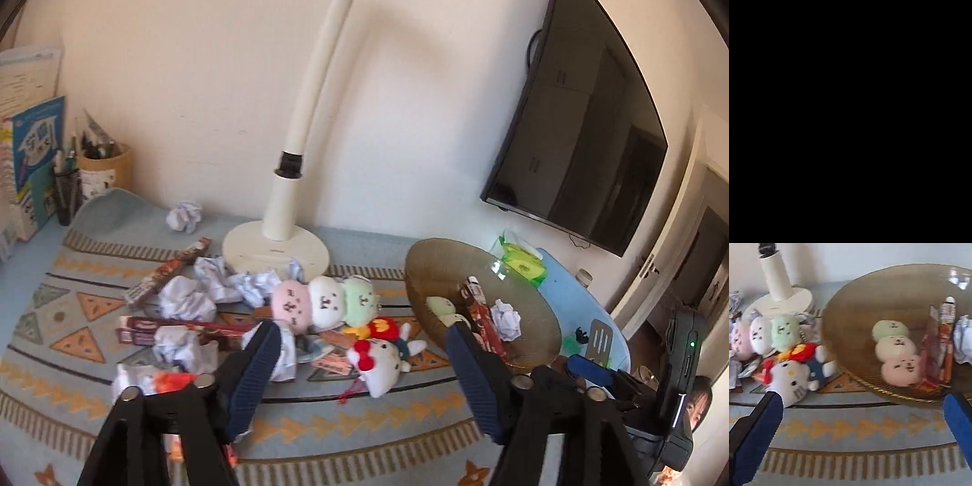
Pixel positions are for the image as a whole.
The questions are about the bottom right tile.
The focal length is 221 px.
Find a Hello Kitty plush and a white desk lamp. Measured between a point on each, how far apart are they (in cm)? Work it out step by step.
Hello Kitty plush: at (790, 378), depth ≈ 24.2 cm
White desk lamp: at (774, 280), depth ≈ 41.2 cm
Gap in the image plane ≈ 18.5 cm
Depth gap = 41.2 - 24.2 = 17.0 cm
Total distance = √(gap in the image plane² + depth gap²) = √(18.5² + 17.0²) = 25.1 cm
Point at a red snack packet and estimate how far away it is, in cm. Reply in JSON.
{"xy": [930, 353], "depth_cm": 23.9}
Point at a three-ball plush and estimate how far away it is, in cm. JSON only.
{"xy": [897, 350], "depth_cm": 25.8}
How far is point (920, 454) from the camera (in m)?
0.187
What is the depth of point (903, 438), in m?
0.204
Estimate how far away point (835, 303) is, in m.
0.298
